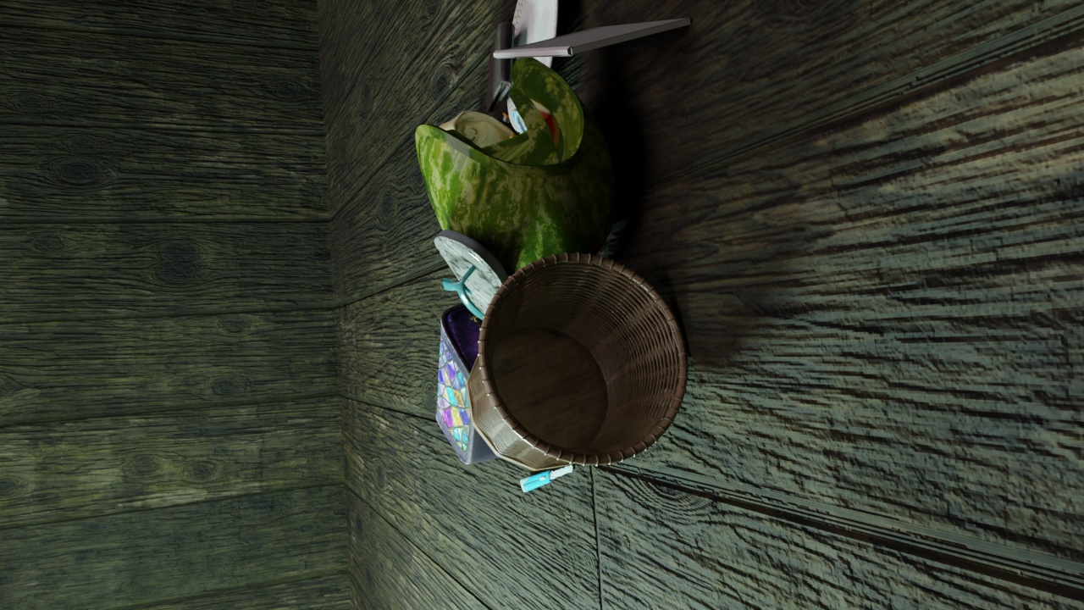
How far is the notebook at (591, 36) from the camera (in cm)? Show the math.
Edge pixels: (506, 58), (687, 18)
Real span parallel to the image plane ≈ 20.8 cm
Apparent span = √((687 − 506)² + (58 − 18)²) = 185 px
Focal length ≈ 780 px
Distance from the camera = focal length × real span ÷ apparent span = 780 × 20.8 ÷ 185 = 87.7 cm
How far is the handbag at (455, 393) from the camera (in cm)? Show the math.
Edge pixels: (450, 307), (471, 464)
Real span parallel to the image plane ≈ 25.3 cm
Apparent span = √((471 − 450)² + (464 − 307)²) = 158 px
Distance from the camera = focal length × real span ÷ apparent span = 780 × 25.3 ÷ 158 = 124.9 cm
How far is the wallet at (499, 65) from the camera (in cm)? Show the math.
Edge pixels: (503, 22), (494, 112)
Real span parallel to the image plane ≈ 14.1 cm
Apparent span = √((503 − 494)² + (112 − 22)²) = 90 px
Distance from the camera = focal length × real span ÷ apparent span = 780 × 14.1 ÷ 90 = 122.2 cm
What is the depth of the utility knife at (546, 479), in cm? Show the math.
Edge pixels: (520, 486), (573, 468)
Real span parallel to the image plane ≈ 8.5 cm
Apparent span = √((573 − 520)² + (486 − 468)²) = 56 px
Distance from the camera = focal length × real span ÷ apparent span = 780 × 8.5 ÷ 56 = 118.4 cm
